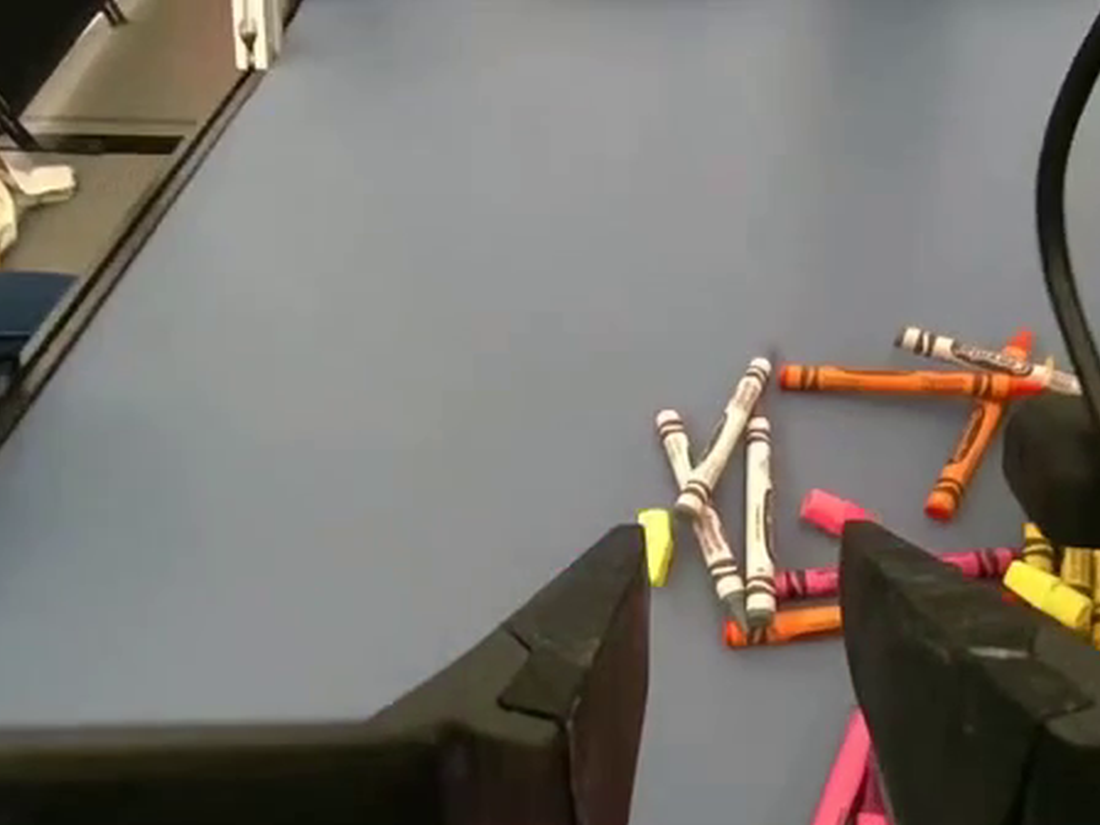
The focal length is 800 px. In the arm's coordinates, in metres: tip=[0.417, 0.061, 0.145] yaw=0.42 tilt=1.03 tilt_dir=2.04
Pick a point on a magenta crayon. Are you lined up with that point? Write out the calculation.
Magenta crayon: pixel (823, 511)
Spot straight below the gripper: (746, 821)
Gap right in the picture ≈ 0.031 m
Gap up in the picture ≈ 0.092 m
Picture right, in the arm's axes = (cos(yaw), sin(yaw)) = (cos(0.42), sin(0.42)) = (0.913, 0.408)
Picture up, in the arm's axes = (-sin(yaw), cos(yaw)) = (-0.408, 0.913)
Move = gap right × picture right + gap up × picture up = 0.031 × (0.913, 0.408) + 0.092 × (-0.408, 0.913) = (-0.009, 0.097) m
New position = tip + move = (0.417, 0.061) + (-0.009, 0.097) = (0.408, 0.158) m
Length of the move = √((-0.009)² + 0.097²) = 0.097 m
Lined up (within 0.02 m)? 0.097 ≥ 0.02, so no
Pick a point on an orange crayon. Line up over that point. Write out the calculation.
Orange crayon: pixel (806, 622)
Spot straight below the gripper: (746, 821)
Gap right in the picture ≈ 0.022 m
Gap up in the picture ≈ 0.055 m
Picture right, in the arm's axes = (cos(yaw), sin(yaw)) = (cos(0.42), sin(0.42)) = (0.913, 0.408)
Picture up, in the arm's axes = (-sin(yaw), cos(yaw)) = (-0.408, 0.913)
Move = gap right × picture right + gap up × picture up = 0.022 × (0.913, 0.408) + 0.055 × (-0.408, 0.913) = (-0.002, 0.059) m
New position = tip + move = (0.417, 0.061) + (-0.002, 0.059) = (0.415, 0.120) m
Length of the move = √((-0.002)² + 0.059²) = 0.059 m
Lined up to begin with (within 0.02 m)? 0.059 ≥ 0.02, so no
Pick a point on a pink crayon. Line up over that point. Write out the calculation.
Pink crayon: pixel (840, 794)
Spot straight below the gripper: (746, 821)
Gap right in the picture ≈ 0.027 m
Gap up in the picture ≈ 0.006 m
Picture right, in the arm's axes = (cos(yaw), sin(yaw)) = (cos(0.42), sin(0.42)) = (0.913, 0.408)
Picture up, in the arm's axes = (-sin(yaw), cos(yaw)) = (-0.408, 0.913)
Move = gap right × picture right + gap up × picture up = 0.027 × (0.913, 0.408) + 0.006 × (-0.408, 0.913) = (0.022, 0.016) m
New position = tip + move = (0.417, 0.061) + (0.022, 0.016) = (0.439, 0.077) m
Length of the move = √(0.022² + 0.016²) = 0.027 m
Lined up to begin with (within 0.02 m)? 0.027 ≥ 0.02, so no
